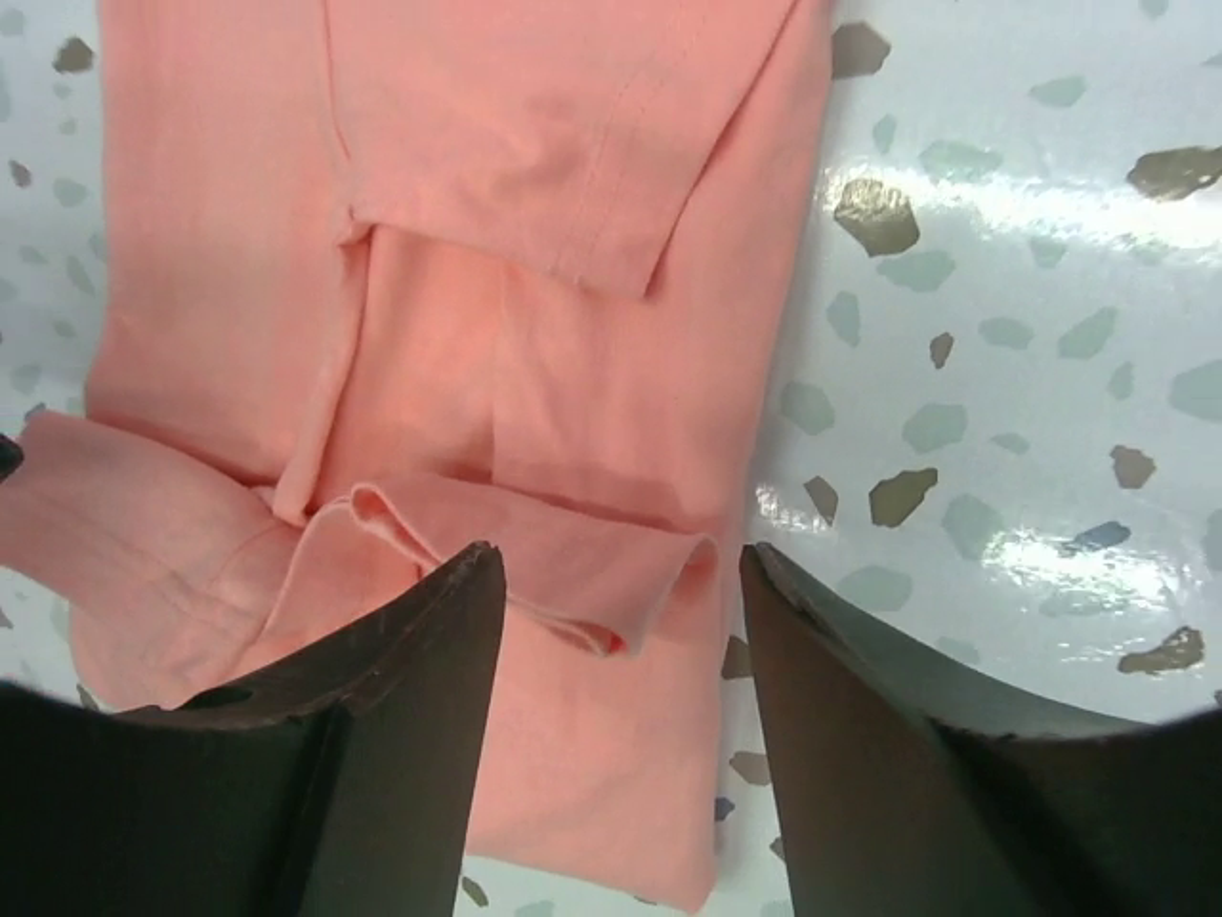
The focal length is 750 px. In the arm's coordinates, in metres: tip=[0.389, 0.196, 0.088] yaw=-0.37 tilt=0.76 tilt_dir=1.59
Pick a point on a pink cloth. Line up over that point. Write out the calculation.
Pink cloth: pixel (426, 285)
Where the gripper would land: (697, 498)
Gap right in the image ≈ -0.086 m
Gap up in the image ≈ 0.059 m
Image right, in the arm's axes = (cos(yaw), sin(yaw)) = (cos(-0.37), sin(-0.37)) = (0.932, -0.362)
Image up, in the arm's axes = (-sin(yaw), cos(yaw)) = (0.362, 0.932)
Move = gap right × image right + gap up × image up = -0.086 × (0.932, -0.362) + 0.059 × (0.362, 0.932) = (-0.059, 0.086) m
New position = tip + move = (0.389, 0.196) + (-0.059, 0.086) = (0.330, 0.282) m
Distance to move = √((-0.059)² + 0.086²) = 0.104 m
Lined up to begin with (within 0.02 m)? 0.104 ≥ 0.02, so no
